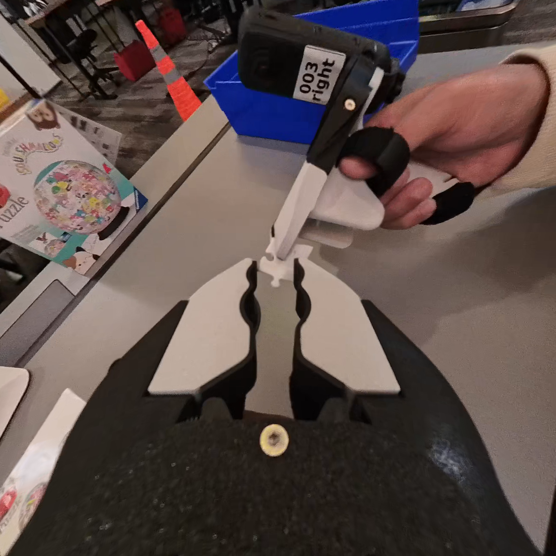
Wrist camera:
Question: How far does the camera sit from the spot at (98, 155) (millimetres)?
Answer: ~395 mm.

Question: Estimate the true distance between the spot at (23, 398) and the spot at (107, 103). Measure in millimetres.
Answer: ~4391 mm.

Question: What's the additional depth of the spot at (107, 103) compared with the spot at (440, 492) (millimetres)?
Answer: ~3203 mm.

